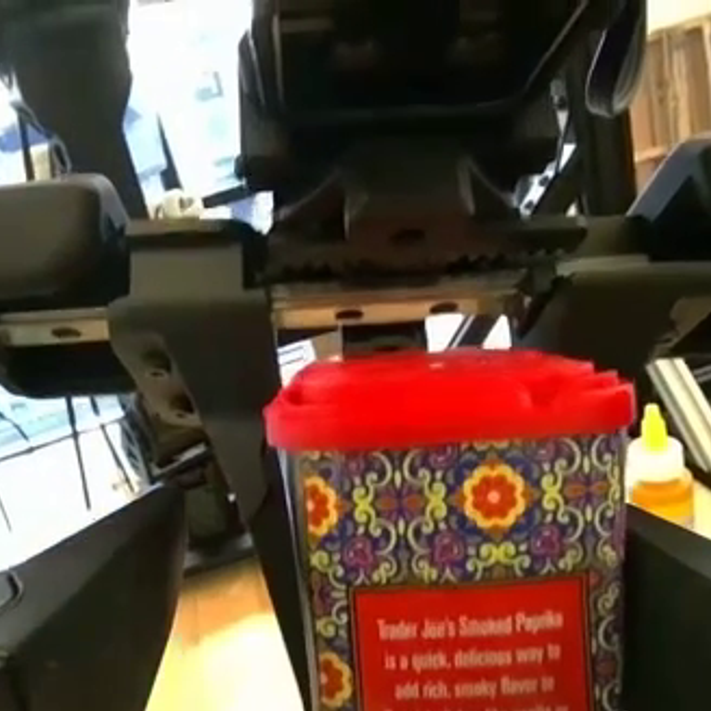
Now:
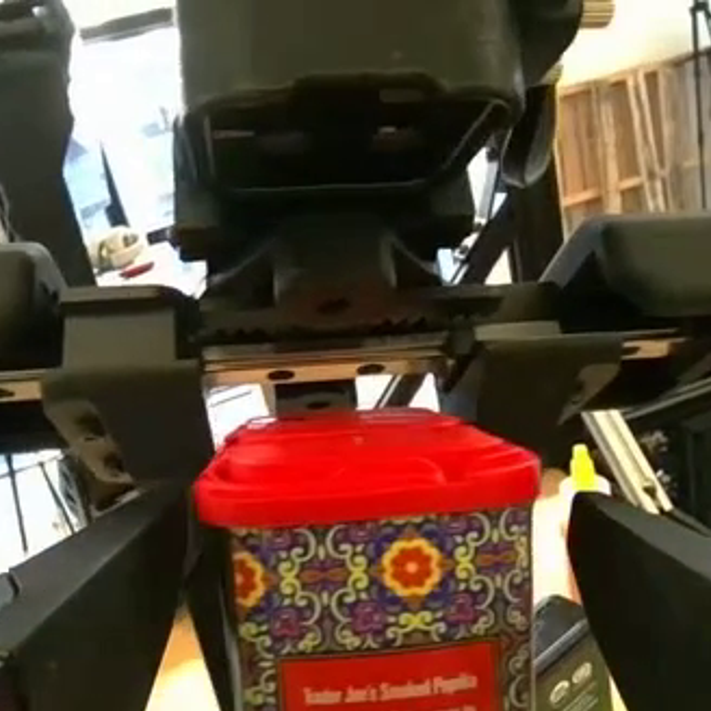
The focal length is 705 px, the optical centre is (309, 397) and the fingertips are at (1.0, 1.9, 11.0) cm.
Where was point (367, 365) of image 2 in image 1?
[440, 303]
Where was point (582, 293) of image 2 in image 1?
[672, 227]
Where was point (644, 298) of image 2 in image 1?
out of view
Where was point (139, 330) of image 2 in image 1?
[206, 264]
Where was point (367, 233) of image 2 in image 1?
[443, 157]
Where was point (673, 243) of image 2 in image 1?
out of view
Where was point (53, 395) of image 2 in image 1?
[120, 329]
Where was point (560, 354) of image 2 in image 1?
[651, 288]
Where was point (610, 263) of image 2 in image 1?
[709, 188]
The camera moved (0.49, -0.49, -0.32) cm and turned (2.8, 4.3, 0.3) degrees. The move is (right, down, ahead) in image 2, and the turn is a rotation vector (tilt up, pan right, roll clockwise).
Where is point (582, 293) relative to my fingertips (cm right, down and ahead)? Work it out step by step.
In image 1: (672, 227)
Lens distortion: small, but the parallax is too slight for a reliable depth
Depth by eye ≈ 15.7 cm
Right of the camera = (x - centre x) * depth / focal length = (582 - 309) * 15.7 / 705 = 6.1 cm
Down from the camera = (y - centre y) * depth / focal length = (293 - 397) * 15.7 / 705 = -2.3 cm
Offset = (right, down, depth) - fingertips = (6.1, -2.3, 15.7) - (1.0, 1.9, 11.0) = (5.1, -4.2, 4.7) cm
Between the fingers? no
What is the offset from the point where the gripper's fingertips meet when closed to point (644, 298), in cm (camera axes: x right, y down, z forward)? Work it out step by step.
In image 1: out of view, so can't triangulate
Depth by eye ≈ 13.7 cm
Right of the camera = (x - centre x) * depth / focal length = (644 - 309) * 13.7 / 705 = 6.5 cm
Down from the camera = (y - centre y) * depth / focal length = (298 - 397) * 13.7 / 705 = -1.9 cm
Offset = (right, down, depth) - fingertips = (6.5, -1.9, 13.7) - (1.0, 1.9, 11.0) = (5.5, -3.8, 2.7) cm
Between the fingers? no
